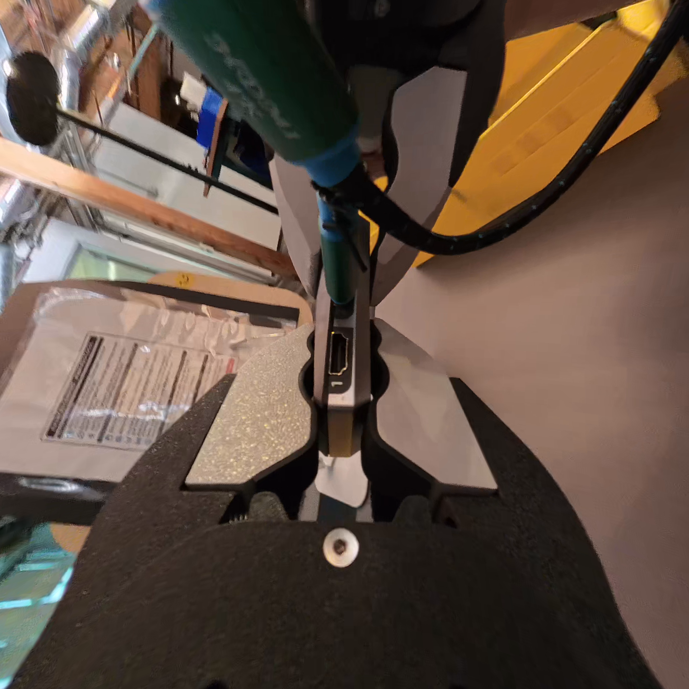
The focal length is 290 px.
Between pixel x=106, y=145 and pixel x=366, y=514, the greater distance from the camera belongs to pixel x=106, y=145.
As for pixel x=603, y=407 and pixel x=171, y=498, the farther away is pixel x=603, y=407.
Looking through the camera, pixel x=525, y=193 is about 11.6 inches away.
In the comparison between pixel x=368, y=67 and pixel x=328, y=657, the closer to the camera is pixel x=328, y=657.
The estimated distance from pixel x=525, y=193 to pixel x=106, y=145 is 244.0 inches.
